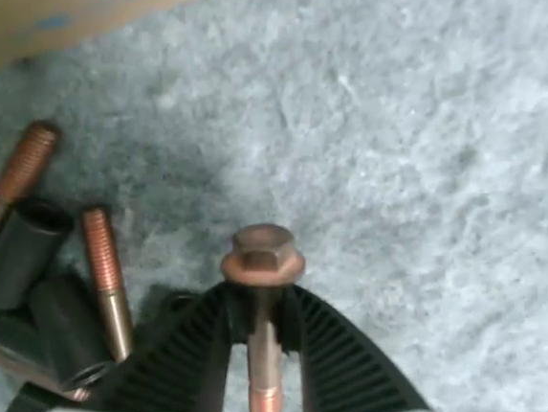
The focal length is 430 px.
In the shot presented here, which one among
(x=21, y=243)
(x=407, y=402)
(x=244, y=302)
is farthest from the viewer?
(x=21, y=243)

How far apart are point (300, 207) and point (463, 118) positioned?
5.5cm

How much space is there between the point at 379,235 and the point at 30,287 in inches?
4.51

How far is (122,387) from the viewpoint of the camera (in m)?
0.08

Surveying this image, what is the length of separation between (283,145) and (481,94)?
0.193ft

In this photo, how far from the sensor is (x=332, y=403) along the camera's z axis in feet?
0.27

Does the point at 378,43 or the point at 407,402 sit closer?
the point at 407,402

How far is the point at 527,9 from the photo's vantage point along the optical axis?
0.12m

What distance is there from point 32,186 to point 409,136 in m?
0.12

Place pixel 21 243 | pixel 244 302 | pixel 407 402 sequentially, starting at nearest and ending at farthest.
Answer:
pixel 407 402, pixel 244 302, pixel 21 243

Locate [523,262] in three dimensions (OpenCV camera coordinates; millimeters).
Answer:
(80, 18, 135)

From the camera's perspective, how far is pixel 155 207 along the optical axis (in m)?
0.14

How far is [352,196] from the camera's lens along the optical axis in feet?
0.44

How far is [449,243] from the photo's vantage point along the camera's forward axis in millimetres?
136

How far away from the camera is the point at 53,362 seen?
14.5 centimetres

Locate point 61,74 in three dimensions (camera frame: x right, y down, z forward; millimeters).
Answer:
(-64, -40, 135)

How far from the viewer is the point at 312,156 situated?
0.435 ft

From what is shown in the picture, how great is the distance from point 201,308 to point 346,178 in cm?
5.9

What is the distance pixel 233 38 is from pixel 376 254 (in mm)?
79

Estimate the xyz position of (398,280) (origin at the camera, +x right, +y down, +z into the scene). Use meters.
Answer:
(0.041, 0.025, 0.142)

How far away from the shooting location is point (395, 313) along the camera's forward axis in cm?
14.5

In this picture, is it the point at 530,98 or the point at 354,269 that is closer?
the point at 530,98
